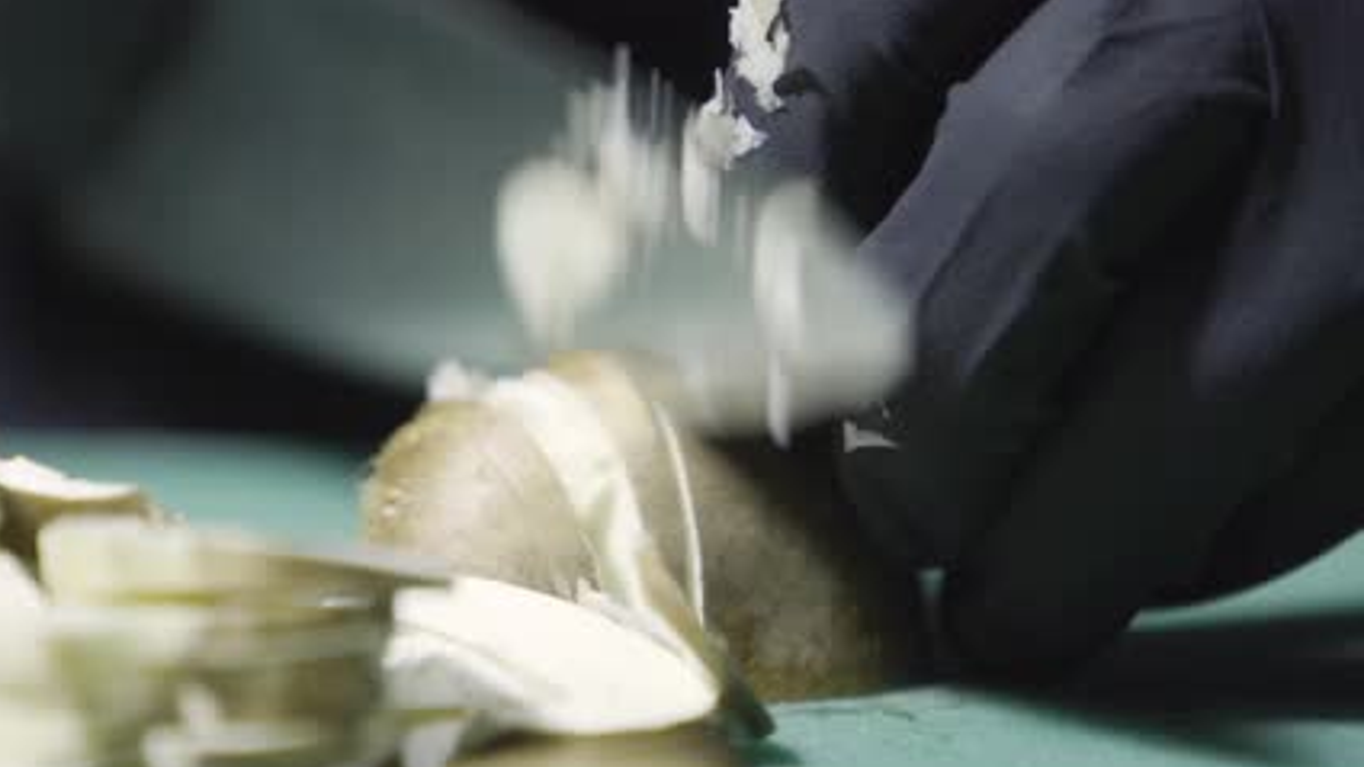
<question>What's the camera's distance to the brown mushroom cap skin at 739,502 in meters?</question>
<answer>0.308</answer>
